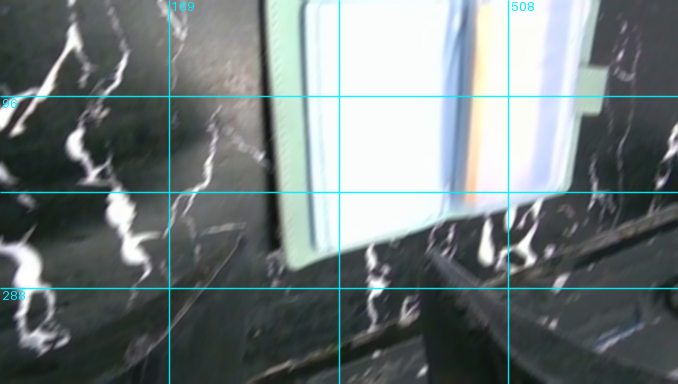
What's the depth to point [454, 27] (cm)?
22.7
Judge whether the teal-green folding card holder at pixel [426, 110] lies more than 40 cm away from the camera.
No
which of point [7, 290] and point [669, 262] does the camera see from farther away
point [669, 262]
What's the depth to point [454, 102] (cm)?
24.0
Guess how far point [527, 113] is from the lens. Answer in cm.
24.8
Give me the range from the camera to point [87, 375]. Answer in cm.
6.9
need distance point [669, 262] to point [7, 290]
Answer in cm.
37.8
